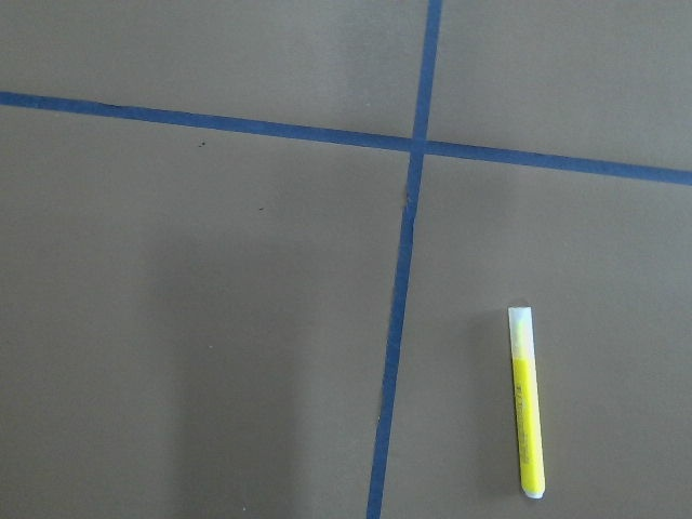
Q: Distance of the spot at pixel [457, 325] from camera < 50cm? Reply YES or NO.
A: YES
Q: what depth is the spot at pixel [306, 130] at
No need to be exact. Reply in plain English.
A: The spot at pixel [306, 130] sits 37cm from the camera.
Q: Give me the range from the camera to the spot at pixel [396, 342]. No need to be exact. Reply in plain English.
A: The spot at pixel [396, 342] appears at a camera distance of 37cm.
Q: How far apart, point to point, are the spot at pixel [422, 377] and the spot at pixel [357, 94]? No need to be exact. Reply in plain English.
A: The spot at pixel [357, 94] lies at a distance from the spot at pixel [422, 377] of about 22cm.
